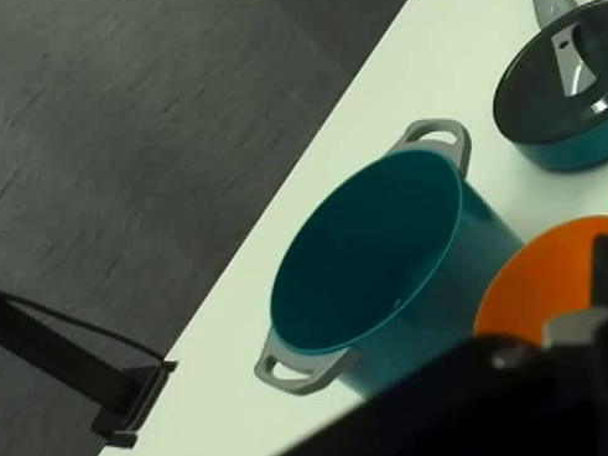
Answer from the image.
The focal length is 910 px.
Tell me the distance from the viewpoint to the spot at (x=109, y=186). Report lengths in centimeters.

Roughly 90.1 cm from the viewpoint.

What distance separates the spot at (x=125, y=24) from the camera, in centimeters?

The spot at (x=125, y=24) sits about 90.6 cm away.

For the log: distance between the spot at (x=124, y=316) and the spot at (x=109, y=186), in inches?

Straight line: 4.9 in.

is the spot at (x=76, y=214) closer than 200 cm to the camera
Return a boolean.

true

